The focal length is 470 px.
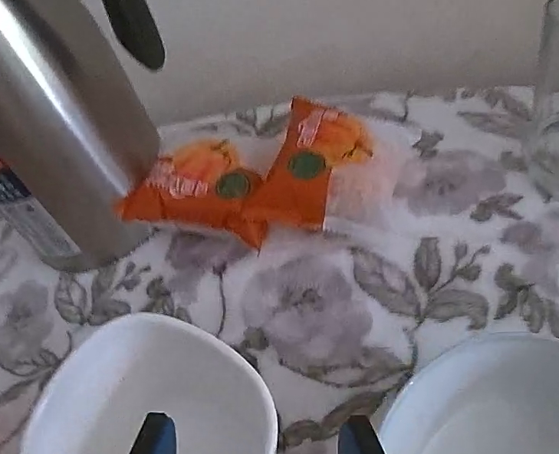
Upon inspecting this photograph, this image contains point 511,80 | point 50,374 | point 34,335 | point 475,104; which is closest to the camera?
point 50,374

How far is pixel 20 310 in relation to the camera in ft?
1.010

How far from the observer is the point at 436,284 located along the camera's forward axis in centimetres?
24.7

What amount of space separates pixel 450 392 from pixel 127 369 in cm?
14.6

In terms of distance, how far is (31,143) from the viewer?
0.237 metres

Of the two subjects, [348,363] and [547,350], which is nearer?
[547,350]

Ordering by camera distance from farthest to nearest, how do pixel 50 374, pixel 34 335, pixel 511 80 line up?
pixel 511 80 > pixel 34 335 > pixel 50 374

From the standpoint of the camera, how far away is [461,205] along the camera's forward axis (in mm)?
279

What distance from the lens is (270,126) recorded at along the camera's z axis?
1.190 ft

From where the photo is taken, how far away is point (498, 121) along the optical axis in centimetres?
32.1

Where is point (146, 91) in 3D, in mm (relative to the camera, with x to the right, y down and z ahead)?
(-117, -125, 402)

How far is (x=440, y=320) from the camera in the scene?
9.22 inches

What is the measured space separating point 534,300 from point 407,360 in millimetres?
81

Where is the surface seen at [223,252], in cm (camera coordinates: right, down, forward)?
(-3.5, 1.6, 29.5)

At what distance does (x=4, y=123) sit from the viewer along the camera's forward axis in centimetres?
22.5

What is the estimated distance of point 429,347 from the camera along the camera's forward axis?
22.6cm

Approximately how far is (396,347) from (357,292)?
0.130 ft

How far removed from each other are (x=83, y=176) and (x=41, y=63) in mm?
76

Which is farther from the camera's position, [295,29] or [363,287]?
[295,29]

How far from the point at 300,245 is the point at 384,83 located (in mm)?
193

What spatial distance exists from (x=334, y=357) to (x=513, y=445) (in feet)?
0.334

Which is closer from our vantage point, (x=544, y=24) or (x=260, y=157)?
(x=544, y=24)

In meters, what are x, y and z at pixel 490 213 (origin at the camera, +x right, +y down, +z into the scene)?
(0.130, -0.012, 0.270)
